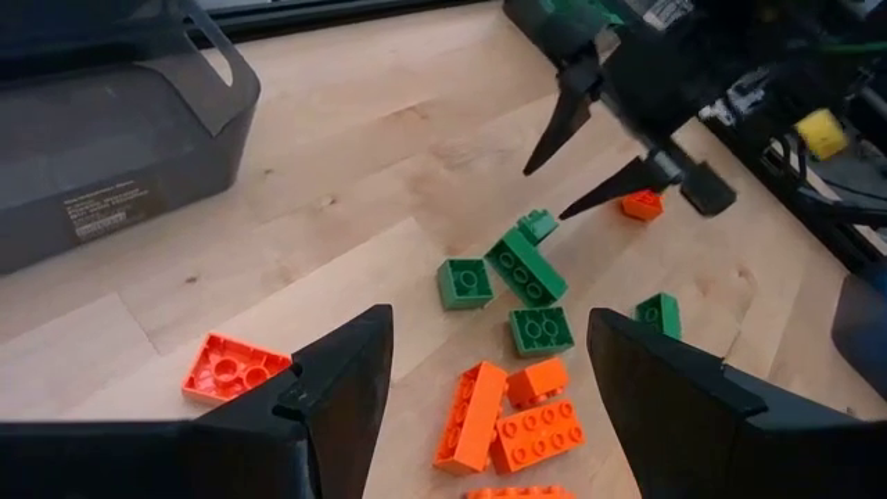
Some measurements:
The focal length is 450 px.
Question: If you had to nudge the orange brick at (537, 383) out of the gripper's reach, which direction, left or right, in the camera frame would you nudge it?
A: left
B: right
Answer: B: right

Question: If you rotated this photo by 180 degrees, would the orange block at (469, 434) be the lower of the two, compared with the green brick at (528, 272)?
A: no
B: yes
Answer: A: no

Question: If the gripper must move away from the green brick at (528, 272), should it shift left or right in this view?
A: right
B: left
Answer: B: left

